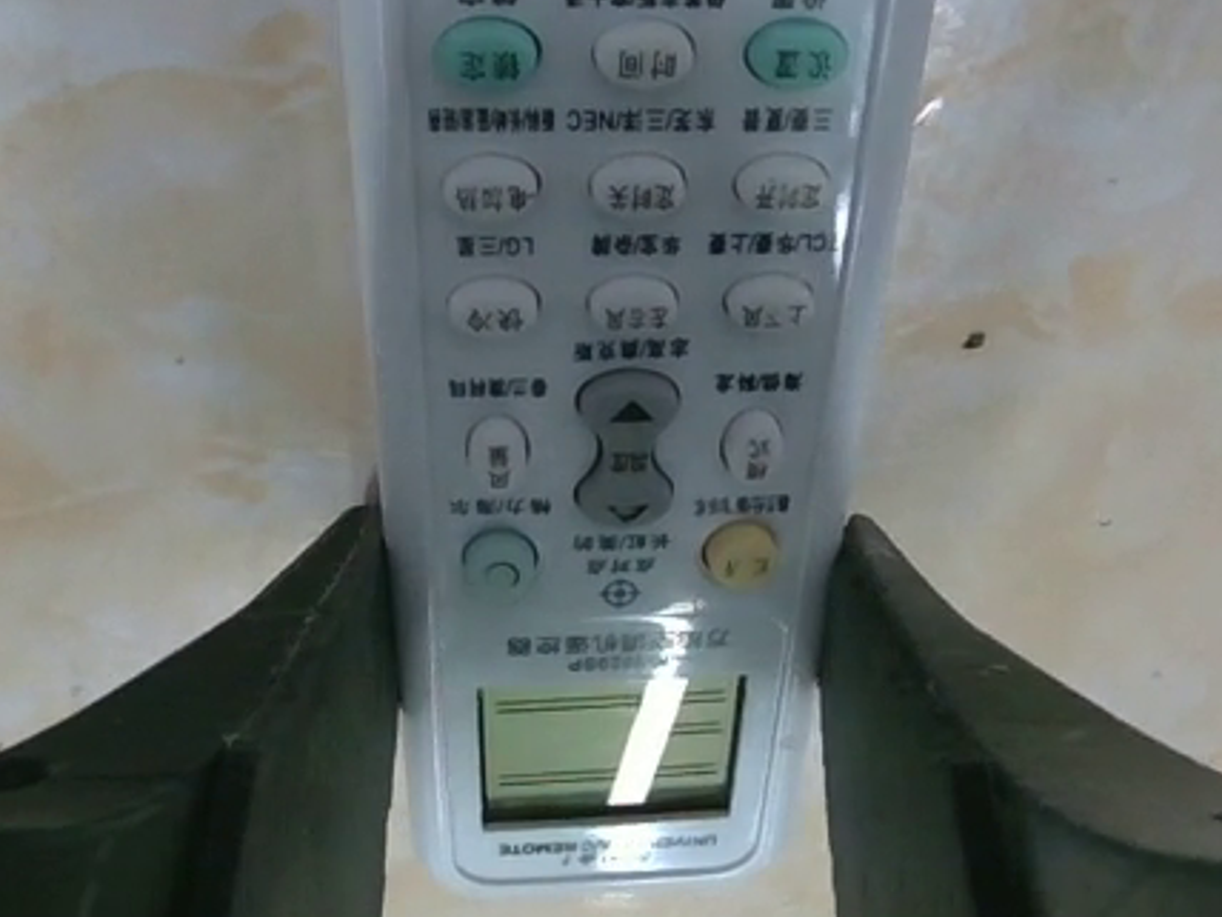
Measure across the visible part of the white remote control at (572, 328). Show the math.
Real size ≈ 4.8 cm
Edges: (369, 328), (875, 328)
Size in pixels = 875 − 369 = 506 px
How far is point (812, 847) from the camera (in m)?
0.193
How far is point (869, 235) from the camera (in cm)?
11.4
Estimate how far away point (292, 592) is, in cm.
11.4
